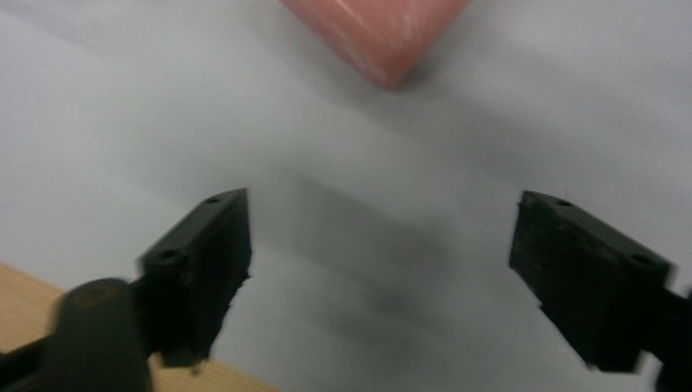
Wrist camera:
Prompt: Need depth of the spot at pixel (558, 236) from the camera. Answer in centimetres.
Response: 7.9

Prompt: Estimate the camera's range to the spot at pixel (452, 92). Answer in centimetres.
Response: 12.5

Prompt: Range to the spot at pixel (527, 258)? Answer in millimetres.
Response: 92

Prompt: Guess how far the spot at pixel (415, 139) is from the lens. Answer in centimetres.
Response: 12.6

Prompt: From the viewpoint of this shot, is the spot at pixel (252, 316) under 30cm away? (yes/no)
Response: yes

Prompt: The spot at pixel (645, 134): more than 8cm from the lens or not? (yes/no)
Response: yes

